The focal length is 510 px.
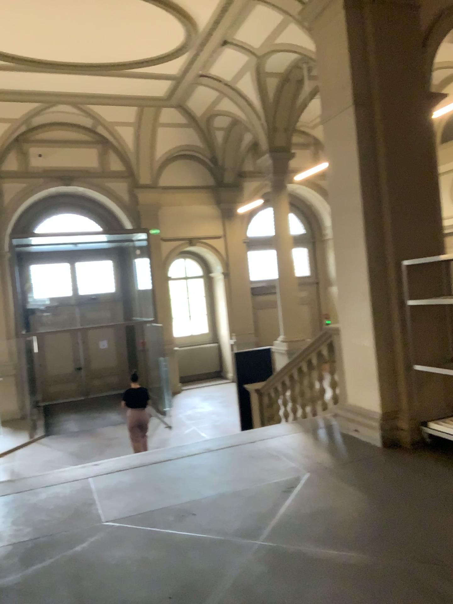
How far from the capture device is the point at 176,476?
425 centimetres

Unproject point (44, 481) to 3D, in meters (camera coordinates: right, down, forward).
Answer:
(-1.59, 1.57, 4.43)

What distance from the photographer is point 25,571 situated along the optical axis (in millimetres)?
2953

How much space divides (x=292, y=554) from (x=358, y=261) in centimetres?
283

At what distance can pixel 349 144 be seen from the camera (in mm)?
4734

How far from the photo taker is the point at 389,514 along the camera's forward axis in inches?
128

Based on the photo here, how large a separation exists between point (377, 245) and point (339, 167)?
32.5 inches

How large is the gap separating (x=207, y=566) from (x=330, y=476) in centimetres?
146

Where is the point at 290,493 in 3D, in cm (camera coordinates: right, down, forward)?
(46, 141, 372)

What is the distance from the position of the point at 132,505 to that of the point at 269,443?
63.9 inches

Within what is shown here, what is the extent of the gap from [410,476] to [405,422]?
89cm

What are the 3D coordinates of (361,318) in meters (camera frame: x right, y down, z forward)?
(1.31, 0.18, 5.00)

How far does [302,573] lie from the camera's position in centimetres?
268

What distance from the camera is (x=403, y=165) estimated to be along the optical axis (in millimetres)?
4598

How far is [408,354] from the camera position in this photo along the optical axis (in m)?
4.68

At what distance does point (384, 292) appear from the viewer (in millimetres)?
4656

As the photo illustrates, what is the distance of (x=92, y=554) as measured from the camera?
3.08 m
